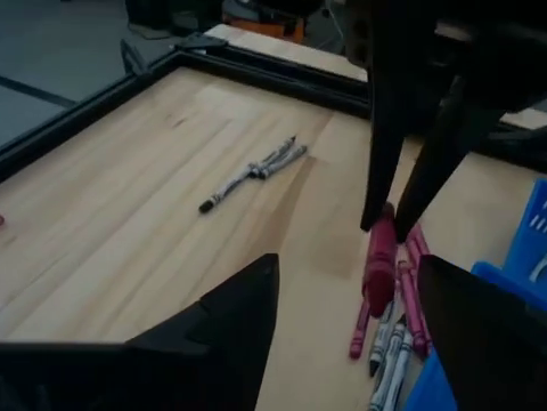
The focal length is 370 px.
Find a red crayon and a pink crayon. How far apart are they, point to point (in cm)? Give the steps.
Red crayon: at (377, 285), depth ≈ 10.2 cm
Pink crayon: at (413, 312), depth ≈ 30.3 cm
Gap across the image ≈ 8.8 cm
Depth gap = 30.3 - 10.2 = 20.1 cm
Total distance = √(gap across the image² + depth gap²) = √(8.8² + 20.1²) = 21.9 cm
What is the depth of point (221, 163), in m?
0.412
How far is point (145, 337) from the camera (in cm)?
6.1
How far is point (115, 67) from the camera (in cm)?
219.3
